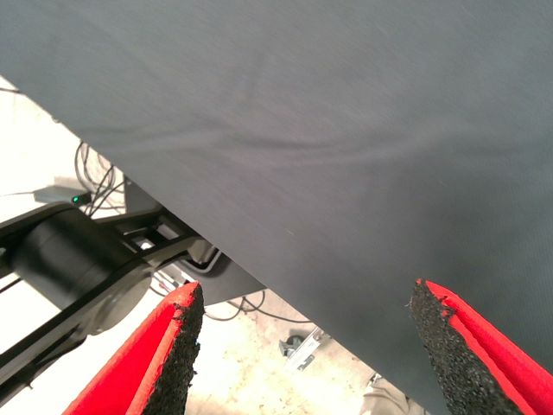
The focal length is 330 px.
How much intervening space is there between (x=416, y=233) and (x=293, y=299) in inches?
3.12

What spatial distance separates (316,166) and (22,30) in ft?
0.639

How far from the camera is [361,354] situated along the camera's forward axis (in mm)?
193

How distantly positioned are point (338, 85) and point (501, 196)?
8.8 centimetres

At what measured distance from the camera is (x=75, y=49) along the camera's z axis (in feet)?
0.625

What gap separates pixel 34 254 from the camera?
0.447 m

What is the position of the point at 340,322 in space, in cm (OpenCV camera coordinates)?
(3.5, 6.3, 19.1)

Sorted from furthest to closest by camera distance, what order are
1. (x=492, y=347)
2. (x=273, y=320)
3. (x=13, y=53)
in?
(x=273, y=320)
(x=13, y=53)
(x=492, y=347)

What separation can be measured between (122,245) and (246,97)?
0.415 m

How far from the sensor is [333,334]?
0.195 metres

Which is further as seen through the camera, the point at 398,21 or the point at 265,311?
the point at 265,311

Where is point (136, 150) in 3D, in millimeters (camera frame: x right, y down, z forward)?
(-86, -38, 199)

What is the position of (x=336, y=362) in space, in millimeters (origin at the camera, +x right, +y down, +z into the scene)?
(223, 581, 1293)

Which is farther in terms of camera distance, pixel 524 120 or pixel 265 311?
pixel 265 311

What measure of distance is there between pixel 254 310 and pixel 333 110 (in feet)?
4.209

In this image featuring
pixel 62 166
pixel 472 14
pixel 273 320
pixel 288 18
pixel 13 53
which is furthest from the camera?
pixel 62 166

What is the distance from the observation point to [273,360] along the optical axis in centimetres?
140.0

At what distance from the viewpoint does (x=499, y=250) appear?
0.153 metres

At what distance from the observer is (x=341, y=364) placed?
1288mm

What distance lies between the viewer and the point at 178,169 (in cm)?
19.4

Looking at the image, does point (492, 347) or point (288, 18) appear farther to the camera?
point (288, 18)

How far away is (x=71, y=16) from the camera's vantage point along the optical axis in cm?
18.5

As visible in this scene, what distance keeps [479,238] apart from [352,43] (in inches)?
4.19
